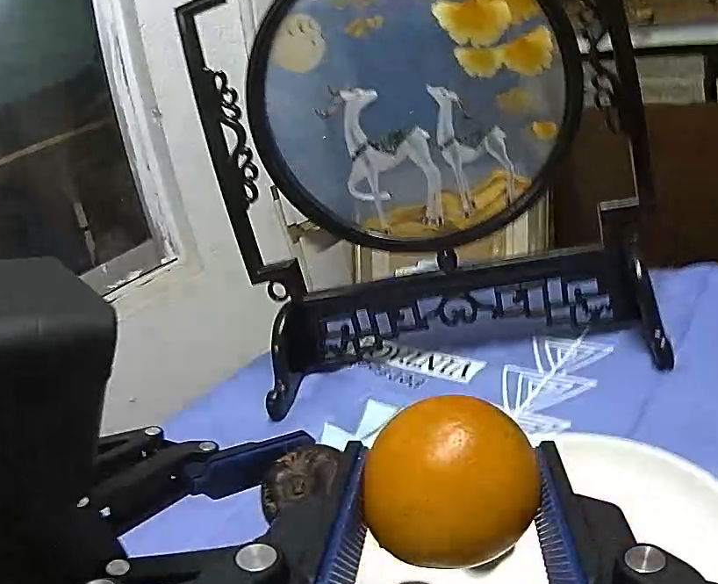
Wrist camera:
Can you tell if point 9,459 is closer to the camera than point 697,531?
yes
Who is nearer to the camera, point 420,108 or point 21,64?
point 420,108
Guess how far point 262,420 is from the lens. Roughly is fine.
528 mm
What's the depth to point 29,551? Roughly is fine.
89 mm
